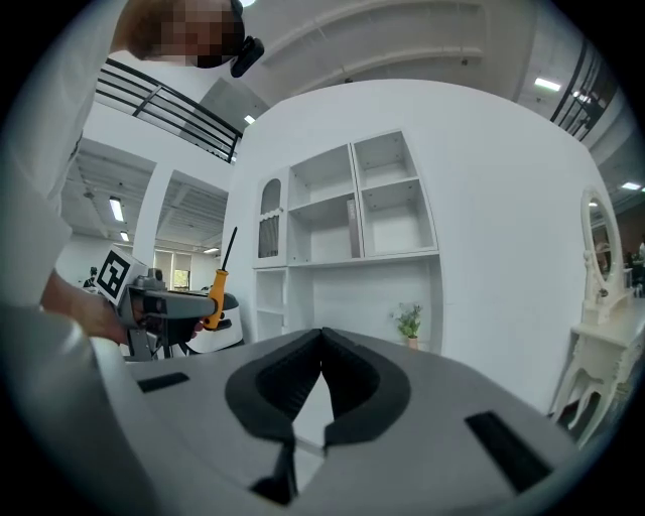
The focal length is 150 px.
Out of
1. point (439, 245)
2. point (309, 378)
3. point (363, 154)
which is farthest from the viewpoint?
point (363, 154)

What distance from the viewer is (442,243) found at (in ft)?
2.047

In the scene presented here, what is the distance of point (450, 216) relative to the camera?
60.8 cm

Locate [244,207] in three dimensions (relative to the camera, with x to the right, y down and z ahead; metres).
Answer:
(-0.834, -0.528, 1.491)

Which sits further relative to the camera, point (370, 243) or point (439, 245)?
point (370, 243)

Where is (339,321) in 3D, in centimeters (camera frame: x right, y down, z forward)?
(10.1, 38.9, 85.1)

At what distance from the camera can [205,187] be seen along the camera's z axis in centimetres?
166.1

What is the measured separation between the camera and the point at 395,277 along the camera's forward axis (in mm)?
735

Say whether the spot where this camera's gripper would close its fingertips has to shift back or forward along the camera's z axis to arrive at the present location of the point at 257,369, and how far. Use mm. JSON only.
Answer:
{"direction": "back", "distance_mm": 54}

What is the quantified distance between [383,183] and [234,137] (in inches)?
113.12

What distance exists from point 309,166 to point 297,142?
0.598m

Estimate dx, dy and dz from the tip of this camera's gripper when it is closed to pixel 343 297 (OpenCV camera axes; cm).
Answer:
(12.9, 18.9, 75.1)

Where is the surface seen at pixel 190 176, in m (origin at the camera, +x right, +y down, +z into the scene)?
(-1.603, -0.972, 1.389)

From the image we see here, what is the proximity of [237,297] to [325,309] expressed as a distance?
3.180 feet

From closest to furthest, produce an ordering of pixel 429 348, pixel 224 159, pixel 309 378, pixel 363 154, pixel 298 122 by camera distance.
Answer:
pixel 309 378 < pixel 429 348 < pixel 363 154 < pixel 298 122 < pixel 224 159

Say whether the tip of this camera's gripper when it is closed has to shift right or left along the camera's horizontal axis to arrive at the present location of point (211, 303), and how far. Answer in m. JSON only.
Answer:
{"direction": "left", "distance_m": 0.150}

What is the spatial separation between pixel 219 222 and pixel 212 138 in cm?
174.2

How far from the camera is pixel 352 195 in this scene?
26.25 inches

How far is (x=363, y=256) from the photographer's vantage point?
601mm

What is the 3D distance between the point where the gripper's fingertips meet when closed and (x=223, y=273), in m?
0.175

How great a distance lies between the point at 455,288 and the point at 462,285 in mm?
38

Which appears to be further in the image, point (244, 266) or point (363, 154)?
point (244, 266)

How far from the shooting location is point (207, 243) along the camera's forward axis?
4.488 metres

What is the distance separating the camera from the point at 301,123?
1.219 metres

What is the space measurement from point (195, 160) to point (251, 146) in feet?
2.501

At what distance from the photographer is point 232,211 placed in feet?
5.354

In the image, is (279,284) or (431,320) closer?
(431,320)
